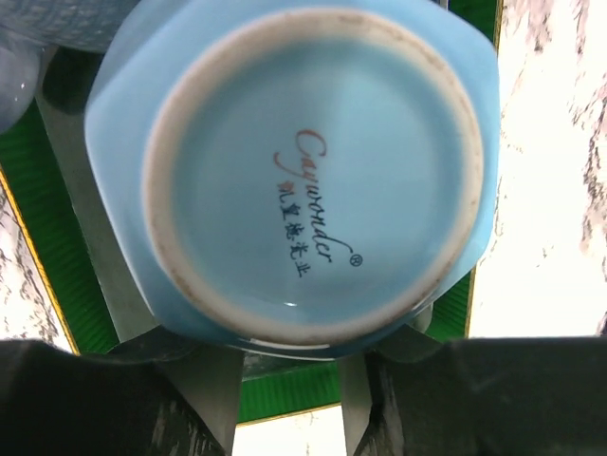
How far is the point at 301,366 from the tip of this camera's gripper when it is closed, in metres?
0.08

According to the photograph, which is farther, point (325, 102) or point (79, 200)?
point (79, 200)

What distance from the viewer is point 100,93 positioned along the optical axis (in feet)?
0.22

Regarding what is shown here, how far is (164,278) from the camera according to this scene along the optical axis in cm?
7.3

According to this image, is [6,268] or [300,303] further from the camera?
[6,268]

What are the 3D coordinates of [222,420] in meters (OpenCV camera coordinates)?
(-0.022, 0.050, 0.098)

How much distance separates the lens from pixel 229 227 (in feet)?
0.24

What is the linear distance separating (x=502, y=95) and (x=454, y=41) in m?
0.12

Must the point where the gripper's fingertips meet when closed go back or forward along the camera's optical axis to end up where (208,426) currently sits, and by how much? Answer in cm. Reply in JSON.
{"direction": "back", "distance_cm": 6.5}

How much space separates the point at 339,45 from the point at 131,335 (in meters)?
0.17

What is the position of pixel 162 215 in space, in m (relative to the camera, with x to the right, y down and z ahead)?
(-0.027, -0.003, 0.070)

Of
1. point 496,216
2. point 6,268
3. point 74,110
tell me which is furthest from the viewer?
point 496,216

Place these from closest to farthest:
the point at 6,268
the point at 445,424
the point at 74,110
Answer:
the point at 445,424, the point at 74,110, the point at 6,268

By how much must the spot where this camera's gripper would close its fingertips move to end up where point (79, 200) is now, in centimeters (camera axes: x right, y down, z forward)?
(-8.7, -3.2, 0.2)

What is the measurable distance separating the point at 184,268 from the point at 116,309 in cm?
12.2

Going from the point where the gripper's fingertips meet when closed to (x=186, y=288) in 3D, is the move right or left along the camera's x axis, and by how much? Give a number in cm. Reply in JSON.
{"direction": "left", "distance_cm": 1.8}

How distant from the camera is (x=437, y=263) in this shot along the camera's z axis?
0.260 ft

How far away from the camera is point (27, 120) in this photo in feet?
0.44

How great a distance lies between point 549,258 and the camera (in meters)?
0.21

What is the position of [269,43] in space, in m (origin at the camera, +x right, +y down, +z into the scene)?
(-0.006, -0.032, 0.063)

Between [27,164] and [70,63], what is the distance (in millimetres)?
40

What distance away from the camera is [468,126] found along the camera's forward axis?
0.239 ft

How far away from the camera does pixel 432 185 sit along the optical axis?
7.6 cm

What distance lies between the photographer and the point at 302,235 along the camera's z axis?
0.248 feet

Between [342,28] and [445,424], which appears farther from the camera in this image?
[342,28]

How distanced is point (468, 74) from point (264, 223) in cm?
4.9

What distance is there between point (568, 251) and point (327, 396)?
6.32 inches
